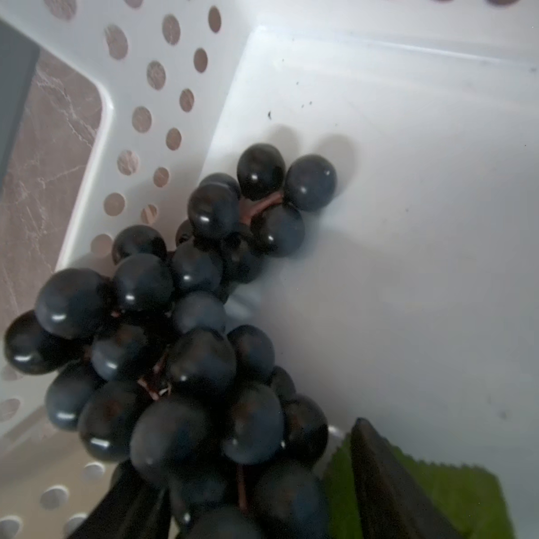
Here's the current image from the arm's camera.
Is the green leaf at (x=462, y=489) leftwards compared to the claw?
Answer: No
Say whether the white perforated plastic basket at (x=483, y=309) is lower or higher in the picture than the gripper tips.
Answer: Higher
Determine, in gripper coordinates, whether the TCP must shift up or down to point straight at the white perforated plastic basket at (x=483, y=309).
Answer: Up
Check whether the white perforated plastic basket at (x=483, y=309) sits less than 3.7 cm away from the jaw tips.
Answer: No
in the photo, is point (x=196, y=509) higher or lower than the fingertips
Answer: Lower
